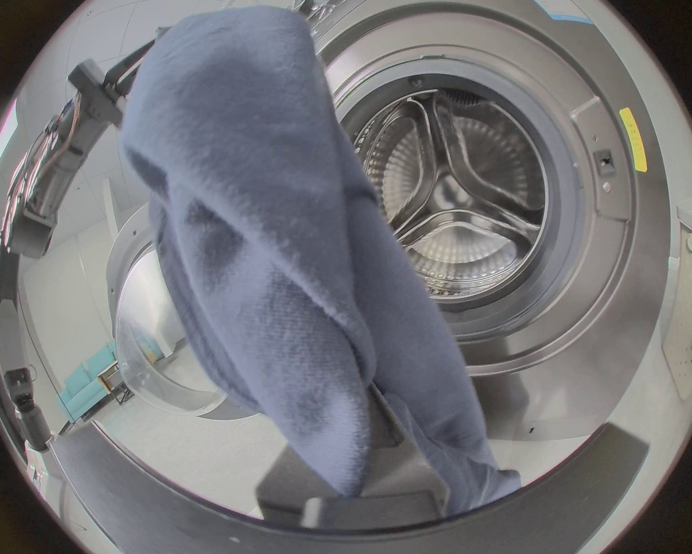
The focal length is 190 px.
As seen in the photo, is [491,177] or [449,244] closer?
[491,177]

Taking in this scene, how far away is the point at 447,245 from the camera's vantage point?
444 mm

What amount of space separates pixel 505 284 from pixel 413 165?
0.35m

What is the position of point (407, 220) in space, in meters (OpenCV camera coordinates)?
(0.164, -0.152, 0.483)

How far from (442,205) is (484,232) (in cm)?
12.1

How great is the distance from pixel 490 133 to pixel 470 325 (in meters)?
0.42

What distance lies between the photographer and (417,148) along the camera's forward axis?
1.244ft

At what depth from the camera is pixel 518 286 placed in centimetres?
18.2

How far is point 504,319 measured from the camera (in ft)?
0.55

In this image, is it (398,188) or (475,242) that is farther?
(398,188)

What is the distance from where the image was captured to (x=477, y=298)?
0.770ft

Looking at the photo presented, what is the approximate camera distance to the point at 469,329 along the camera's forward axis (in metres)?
0.20

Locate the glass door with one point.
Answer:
(143, 340)

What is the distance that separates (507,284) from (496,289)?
0.02 m

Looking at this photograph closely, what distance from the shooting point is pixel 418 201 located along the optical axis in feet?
1.42

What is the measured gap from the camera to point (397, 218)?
50.0 cm

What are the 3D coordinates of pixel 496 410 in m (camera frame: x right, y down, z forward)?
(0.244, 0.218, 0.210)

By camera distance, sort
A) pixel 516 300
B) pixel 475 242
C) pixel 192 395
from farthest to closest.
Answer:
pixel 475 242
pixel 192 395
pixel 516 300
